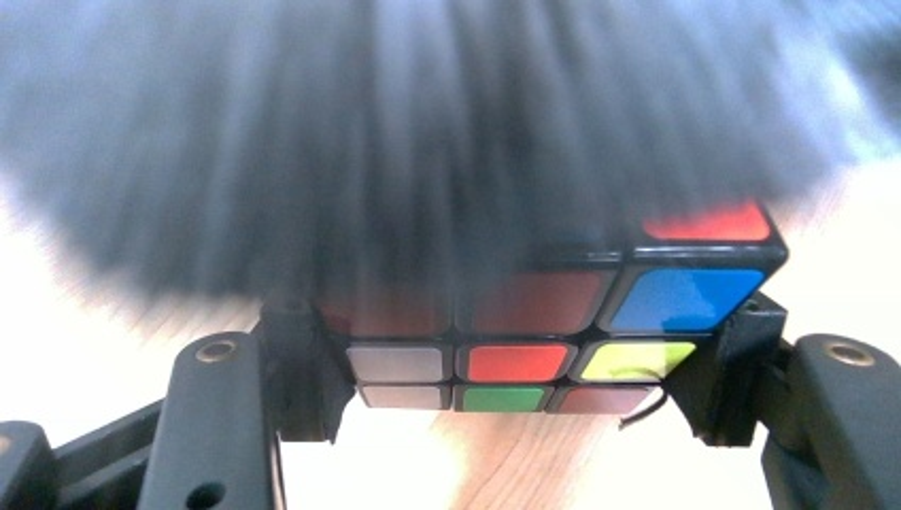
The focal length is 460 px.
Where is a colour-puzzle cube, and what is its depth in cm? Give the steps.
Pixel: (532, 360)
Opposite edges: (358, 384), (759, 286)
Span in pixels = sqrt((759 - 358)^2 + (384 - 286)^2) = 413 px
True span: about 7.2 cm
Distance from the camera = focal length * true span / span in pixels = 460 * 7.2 / 413 = 8.0 cm
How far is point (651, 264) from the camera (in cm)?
6.5
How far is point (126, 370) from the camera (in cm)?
15.3
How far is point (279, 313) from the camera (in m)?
0.074
